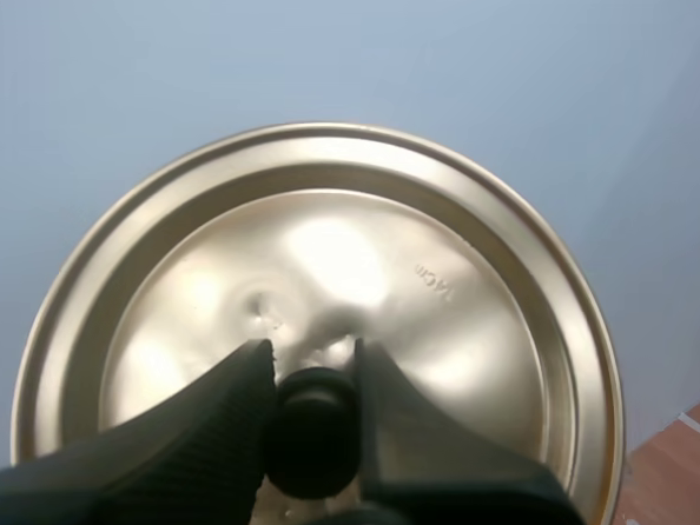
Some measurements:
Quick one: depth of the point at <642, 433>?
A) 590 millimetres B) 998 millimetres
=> A
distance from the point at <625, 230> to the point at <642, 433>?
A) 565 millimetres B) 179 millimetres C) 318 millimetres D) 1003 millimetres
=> C
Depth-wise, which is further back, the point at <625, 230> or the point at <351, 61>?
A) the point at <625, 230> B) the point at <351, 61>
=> A
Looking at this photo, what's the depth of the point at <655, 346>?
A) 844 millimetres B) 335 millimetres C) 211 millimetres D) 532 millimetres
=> D
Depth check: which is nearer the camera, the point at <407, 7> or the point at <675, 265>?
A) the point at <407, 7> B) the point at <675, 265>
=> A
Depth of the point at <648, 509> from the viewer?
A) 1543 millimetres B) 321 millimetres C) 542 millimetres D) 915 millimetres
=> C
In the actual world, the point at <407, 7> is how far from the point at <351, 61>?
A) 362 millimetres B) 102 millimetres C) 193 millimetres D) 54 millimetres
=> D
